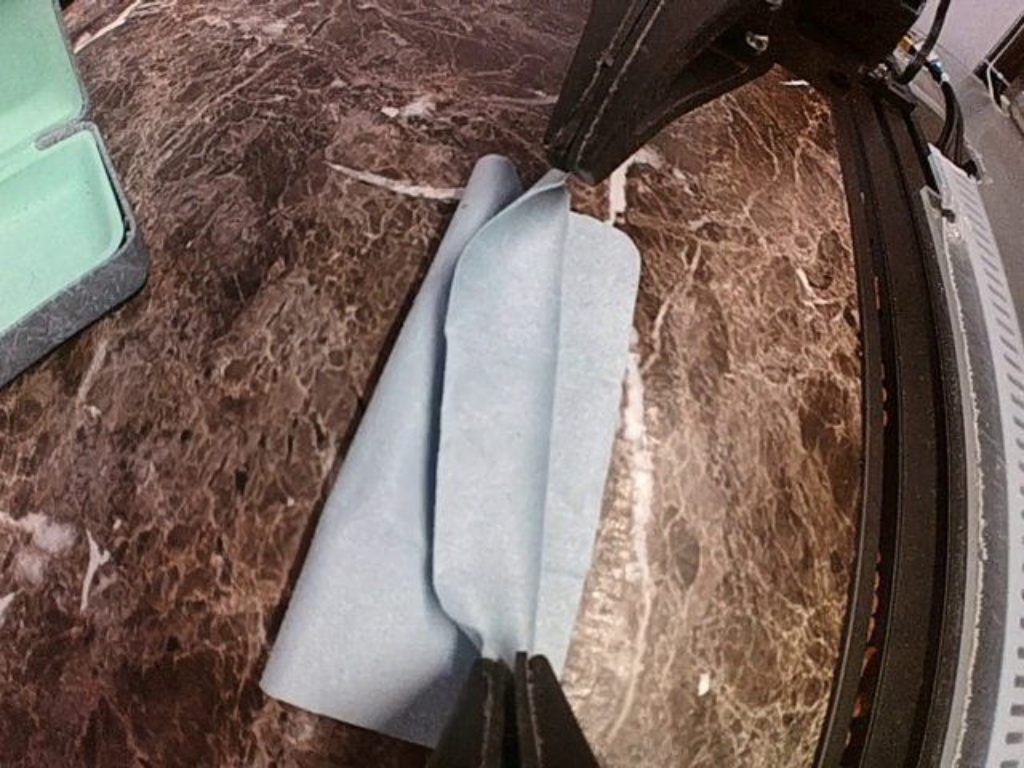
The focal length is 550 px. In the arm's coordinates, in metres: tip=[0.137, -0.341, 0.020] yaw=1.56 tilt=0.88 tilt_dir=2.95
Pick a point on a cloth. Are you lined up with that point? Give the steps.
Cloth: pixel (496, 432)
Where the gripper would land if lowered straight down: (506, 675)
Gap right in the picture ≈ -0.002 m
Gap up in the picture ≈ 0.050 m
Picture right, in the arm's axes = (cos(yaw), sin(yaw)) = (cos(1.56), sin(1.56)) = (0.011, 1.000)
Picture up, in the arm's axes = (-sin(yaw), cos(yaw)) = (-1.000, 0.011)
Move = gap right * picture right + gap up * picture up = -0.002 * (0.011, 1.000) + 0.050 * (-1.000, 0.011) = (-0.050, -0.001) m
New position = tip + move = (0.137, -0.341) + (-0.050, -0.001) = (0.087, -0.342) m
Distance to move = sqrt((-0.050)^2 + (-0.001)^2) = 0.050 m
Lined up (within 0.02 m)? 0.050 >= 0.02, so no
